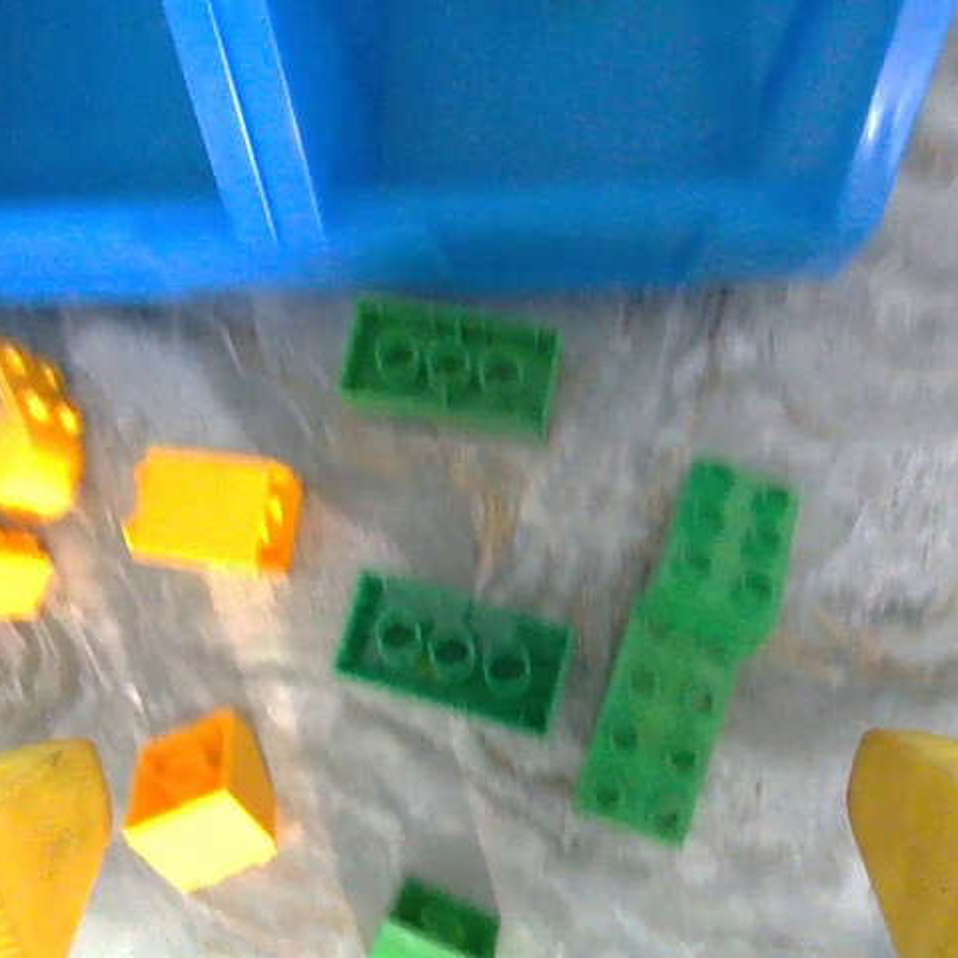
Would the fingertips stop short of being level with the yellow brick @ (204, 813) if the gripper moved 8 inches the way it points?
no
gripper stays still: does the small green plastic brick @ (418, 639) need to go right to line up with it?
yes
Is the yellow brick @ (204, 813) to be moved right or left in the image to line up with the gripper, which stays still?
right
